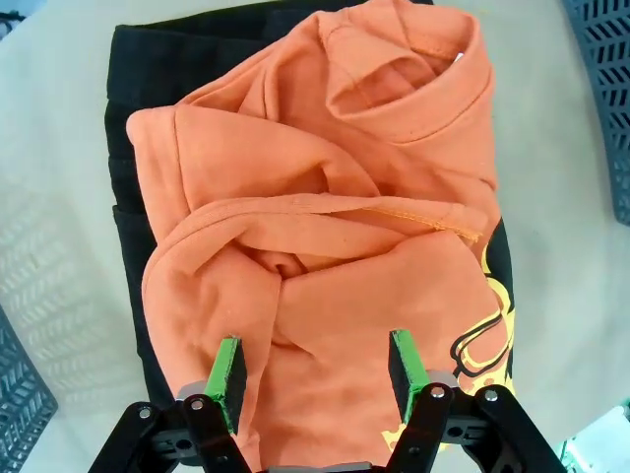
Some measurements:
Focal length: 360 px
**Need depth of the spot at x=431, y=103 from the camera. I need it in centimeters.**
~12.6 cm

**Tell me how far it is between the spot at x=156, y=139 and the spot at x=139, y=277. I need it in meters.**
~0.099 m

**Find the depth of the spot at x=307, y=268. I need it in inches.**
~6.2 in

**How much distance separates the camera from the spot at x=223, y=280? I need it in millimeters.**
~152 mm

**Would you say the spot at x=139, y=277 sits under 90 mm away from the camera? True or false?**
false

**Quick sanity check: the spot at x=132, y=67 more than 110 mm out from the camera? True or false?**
true

